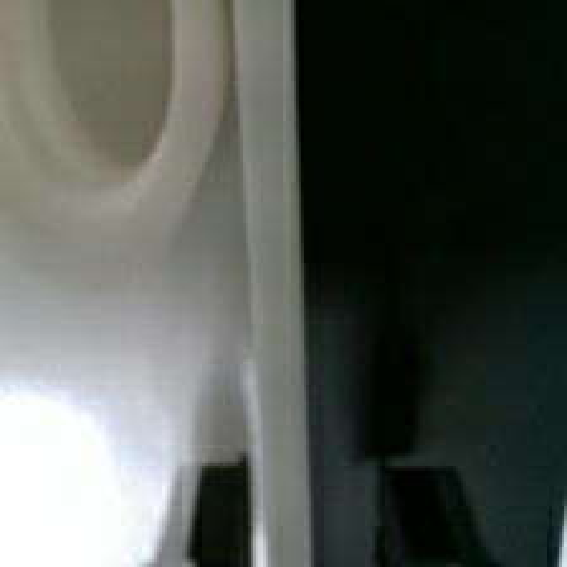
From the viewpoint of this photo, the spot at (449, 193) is 10.5 cm away.
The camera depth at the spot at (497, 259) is 10.8 cm.
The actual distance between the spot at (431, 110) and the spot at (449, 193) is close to 1.4 cm.
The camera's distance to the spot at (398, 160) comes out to 10.3 cm.
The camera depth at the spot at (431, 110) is 10.0 cm.
